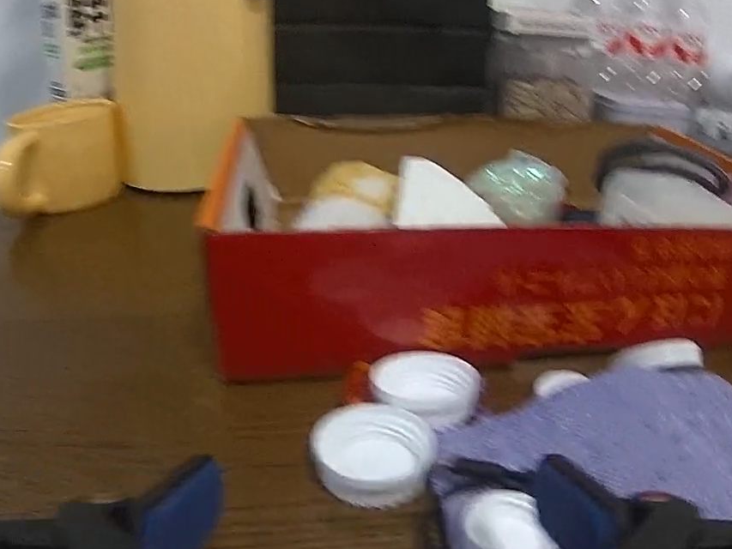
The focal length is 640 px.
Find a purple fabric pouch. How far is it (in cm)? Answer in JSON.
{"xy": [642, 429], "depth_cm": 21.5}
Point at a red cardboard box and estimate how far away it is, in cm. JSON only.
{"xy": [299, 304], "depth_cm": 25.6}
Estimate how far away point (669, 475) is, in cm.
20.1
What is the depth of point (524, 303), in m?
0.269
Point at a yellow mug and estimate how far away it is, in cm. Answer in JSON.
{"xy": [56, 161], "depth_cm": 44.9}
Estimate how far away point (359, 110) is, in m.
0.631
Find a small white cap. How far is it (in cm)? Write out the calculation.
Position in the image: (371, 452)
Opposite edges: (312, 455), (435, 455)
Size in the image = 435 - 312 = 123 px
True size ≈ 4.2 cm
Distance from the camera = focal length × true size / size in the image = 640 × 4.2 / 123 = 21.9 cm
